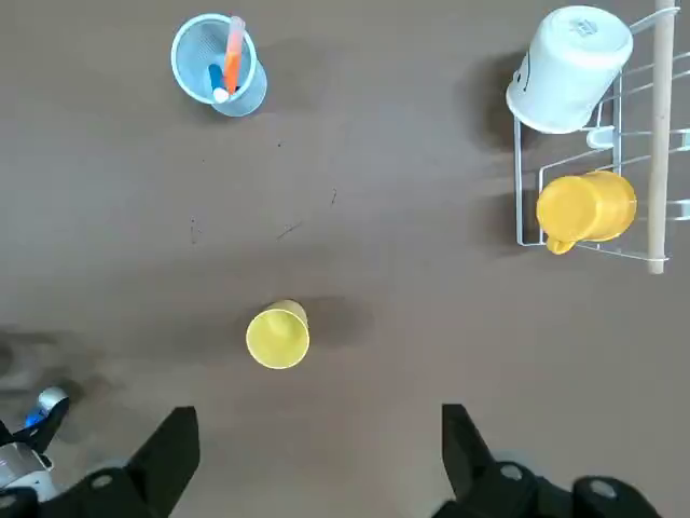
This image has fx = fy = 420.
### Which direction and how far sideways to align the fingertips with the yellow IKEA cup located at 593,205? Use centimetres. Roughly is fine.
right: 24

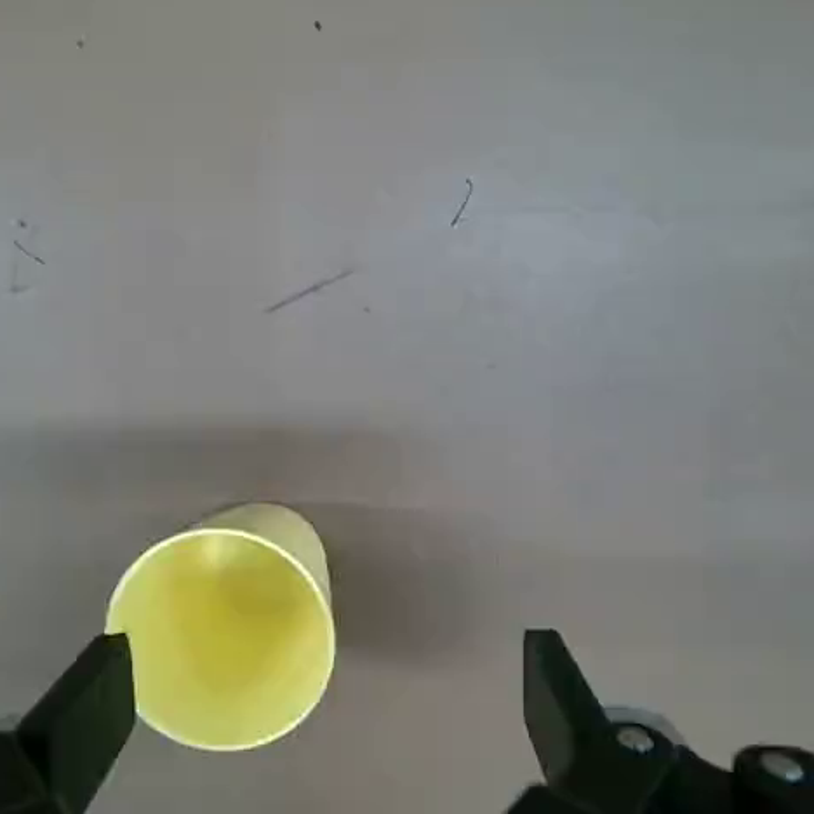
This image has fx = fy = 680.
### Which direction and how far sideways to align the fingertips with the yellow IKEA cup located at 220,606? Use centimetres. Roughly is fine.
left: 6

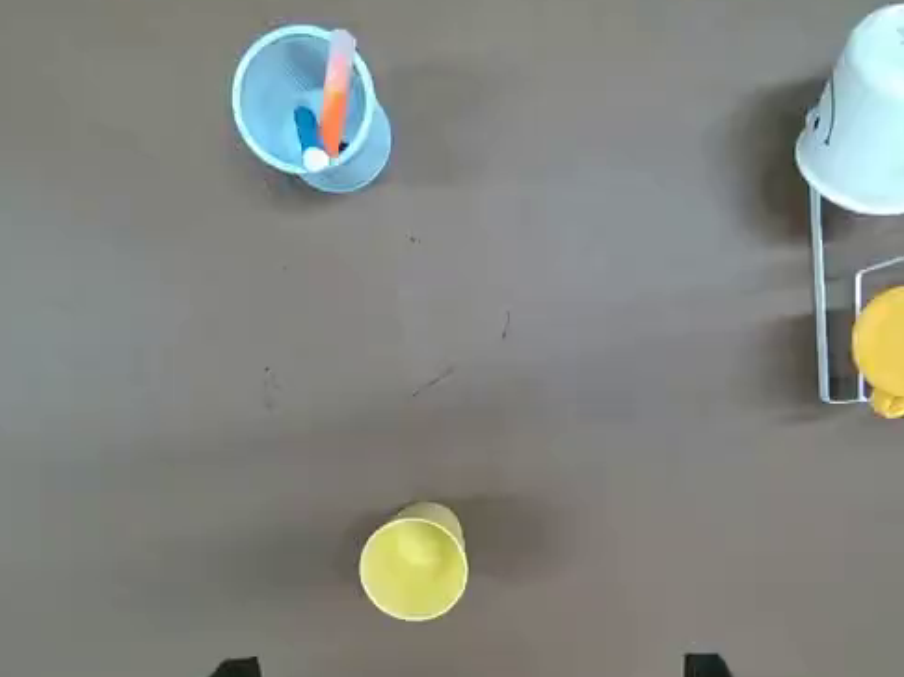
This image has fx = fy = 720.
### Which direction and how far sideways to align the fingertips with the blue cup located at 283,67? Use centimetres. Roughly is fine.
left: 15

